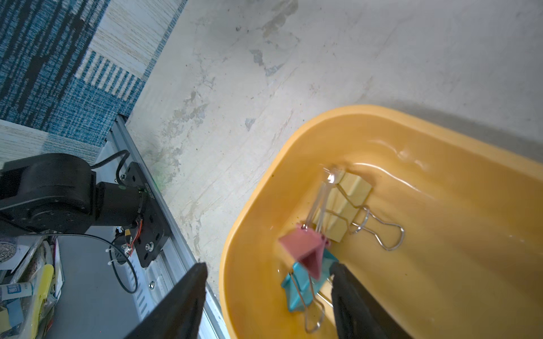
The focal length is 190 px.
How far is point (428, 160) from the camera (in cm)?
11.2
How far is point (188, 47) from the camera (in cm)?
39.2
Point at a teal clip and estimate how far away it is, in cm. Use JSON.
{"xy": [293, 296], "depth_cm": 15.3}
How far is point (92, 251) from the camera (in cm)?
40.7
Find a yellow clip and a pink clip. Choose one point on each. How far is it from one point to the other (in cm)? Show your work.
Yellow clip: at (351, 199), depth ≈ 15.2 cm
Pink clip: at (303, 245), depth ≈ 14.8 cm
Offset in the image plane ≈ 5.1 cm
Depth offset = 15.2 − 14.8 = 0.4 cm
Straight-line distance = √(offset in the image plane² + depth offset²) = √(5.1² + 0.4²) = 5.1 cm
